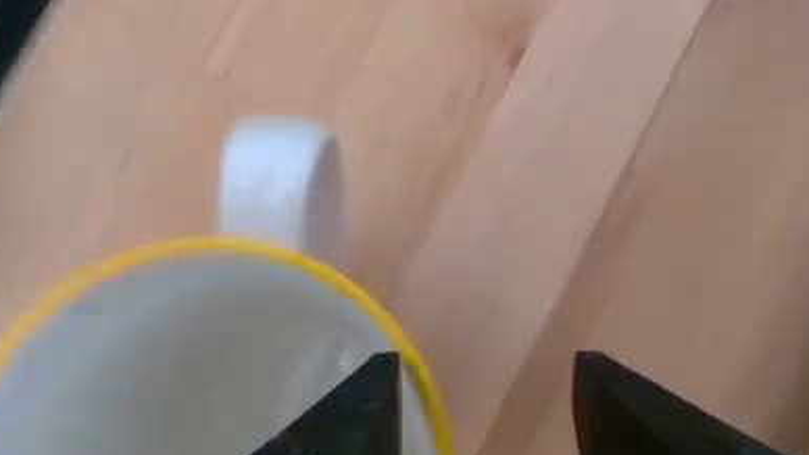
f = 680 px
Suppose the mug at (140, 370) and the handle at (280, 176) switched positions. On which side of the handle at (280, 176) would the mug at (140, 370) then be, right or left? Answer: right
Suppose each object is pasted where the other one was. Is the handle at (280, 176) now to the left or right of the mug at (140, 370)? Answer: left
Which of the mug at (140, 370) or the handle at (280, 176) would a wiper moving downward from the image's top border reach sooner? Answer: the handle
